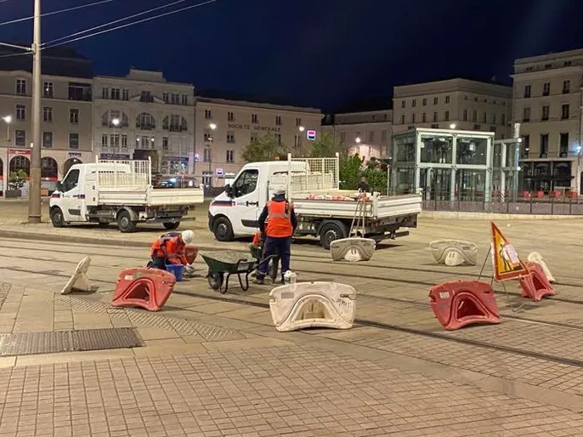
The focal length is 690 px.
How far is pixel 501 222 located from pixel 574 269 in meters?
16.8

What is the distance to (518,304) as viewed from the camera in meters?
10.1

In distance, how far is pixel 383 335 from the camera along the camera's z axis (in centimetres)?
830

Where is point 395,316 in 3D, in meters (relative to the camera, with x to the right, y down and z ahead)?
(1.42, 1.34, 9.34)

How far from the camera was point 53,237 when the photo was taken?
71.6 feet

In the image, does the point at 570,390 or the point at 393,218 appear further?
the point at 393,218

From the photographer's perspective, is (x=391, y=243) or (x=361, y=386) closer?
(x=361, y=386)

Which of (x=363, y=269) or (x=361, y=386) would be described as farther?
(x=363, y=269)

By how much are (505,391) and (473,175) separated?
115 feet

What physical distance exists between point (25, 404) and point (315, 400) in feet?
7.76

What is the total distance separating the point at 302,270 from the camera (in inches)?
552

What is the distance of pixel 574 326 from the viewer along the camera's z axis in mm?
8590

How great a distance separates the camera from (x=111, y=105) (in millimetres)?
80484

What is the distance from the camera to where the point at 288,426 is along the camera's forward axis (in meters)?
5.27

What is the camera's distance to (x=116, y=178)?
24917mm

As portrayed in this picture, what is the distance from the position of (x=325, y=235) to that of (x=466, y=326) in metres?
9.89

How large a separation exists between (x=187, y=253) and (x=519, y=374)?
7.90 meters

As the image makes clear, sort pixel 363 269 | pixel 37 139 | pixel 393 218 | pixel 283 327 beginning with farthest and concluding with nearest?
pixel 37 139
pixel 393 218
pixel 363 269
pixel 283 327

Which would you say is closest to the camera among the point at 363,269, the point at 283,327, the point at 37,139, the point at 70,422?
the point at 70,422

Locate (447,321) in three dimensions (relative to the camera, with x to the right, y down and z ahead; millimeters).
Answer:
(1954, 1294, 8510)

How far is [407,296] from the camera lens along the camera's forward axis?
10950 mm

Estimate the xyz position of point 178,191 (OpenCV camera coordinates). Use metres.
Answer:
(-3.82, -0.92, 23.84)

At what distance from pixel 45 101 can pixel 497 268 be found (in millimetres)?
74789
